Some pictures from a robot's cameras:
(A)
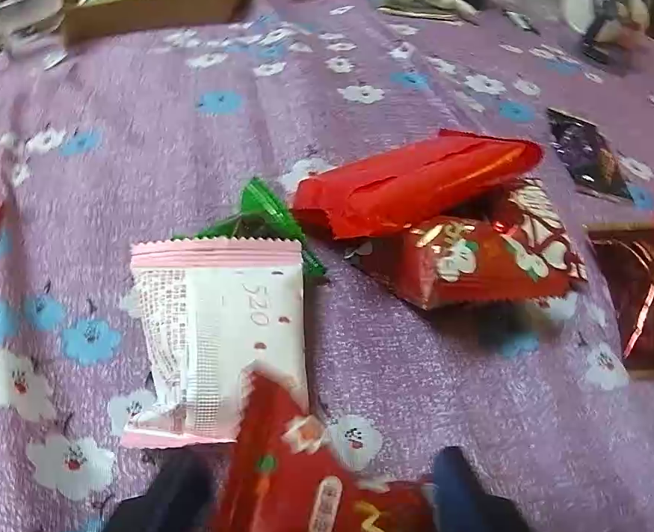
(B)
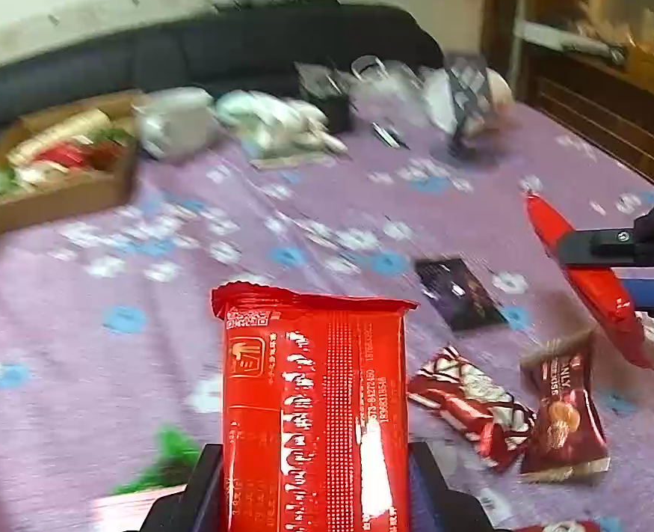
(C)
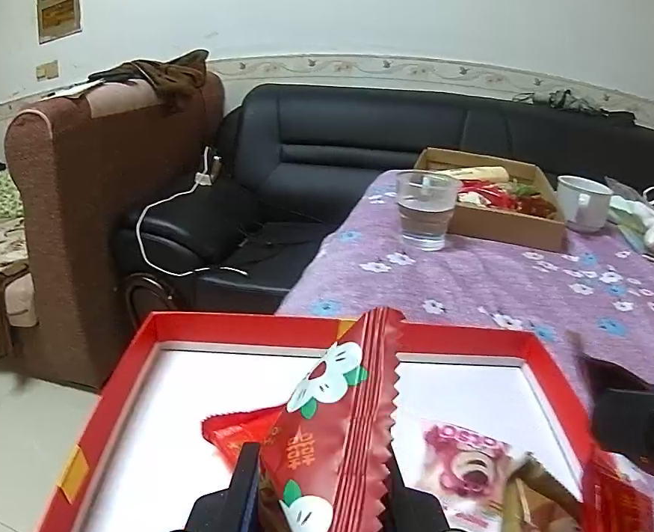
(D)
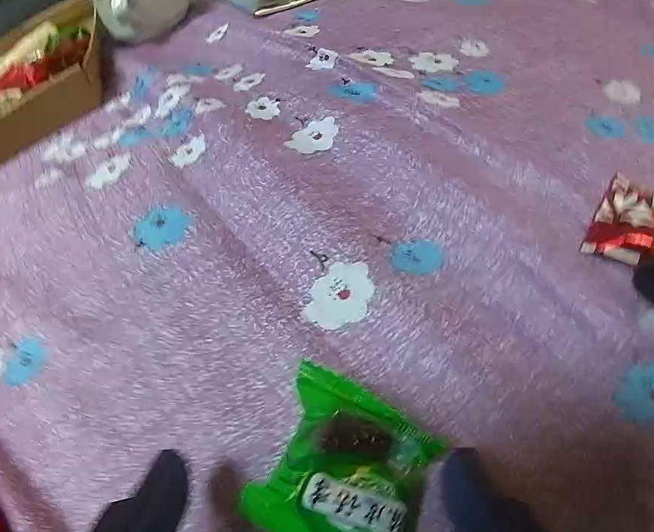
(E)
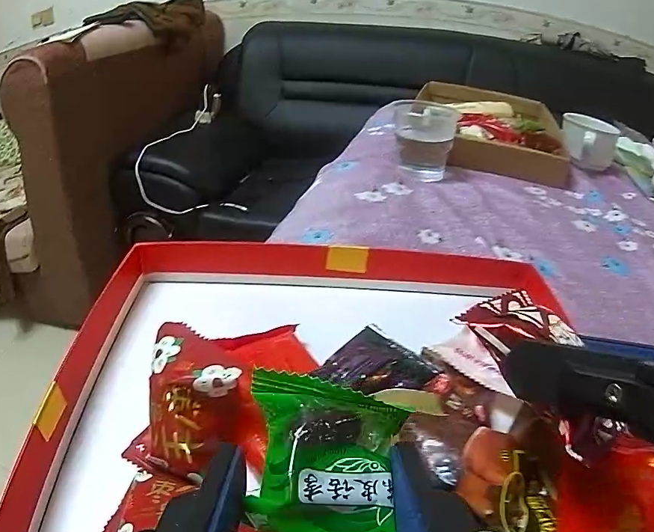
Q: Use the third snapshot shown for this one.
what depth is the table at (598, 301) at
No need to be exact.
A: The table at (598, 301) sits about 40 cm away.
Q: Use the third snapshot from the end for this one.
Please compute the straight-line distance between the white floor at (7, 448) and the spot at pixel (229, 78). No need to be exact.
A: About 164 cm.
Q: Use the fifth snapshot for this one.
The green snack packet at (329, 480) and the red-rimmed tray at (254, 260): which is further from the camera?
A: It would be the red-rimmed tray.
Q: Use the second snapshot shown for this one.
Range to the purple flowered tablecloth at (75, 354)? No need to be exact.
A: Close to 25 cm.
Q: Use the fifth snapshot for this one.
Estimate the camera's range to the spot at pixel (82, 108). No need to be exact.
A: About 106 cm from the camera.
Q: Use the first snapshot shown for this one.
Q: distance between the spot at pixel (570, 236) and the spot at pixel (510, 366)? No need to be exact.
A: Estimated: 9 cm.
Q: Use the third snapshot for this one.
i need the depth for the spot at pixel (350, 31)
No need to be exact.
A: Roughly 168 cm.
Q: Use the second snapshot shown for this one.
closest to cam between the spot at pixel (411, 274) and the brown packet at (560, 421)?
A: The closer one is the brown packet at (560, 421).
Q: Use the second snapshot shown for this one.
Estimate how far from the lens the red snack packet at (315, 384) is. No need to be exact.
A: That's 11 cm.
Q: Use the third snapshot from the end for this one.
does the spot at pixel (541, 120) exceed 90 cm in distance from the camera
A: yep
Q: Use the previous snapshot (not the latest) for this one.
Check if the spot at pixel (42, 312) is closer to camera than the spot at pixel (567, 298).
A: nope
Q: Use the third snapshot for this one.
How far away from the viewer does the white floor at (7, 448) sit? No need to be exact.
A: I'd estimate 109 cm.
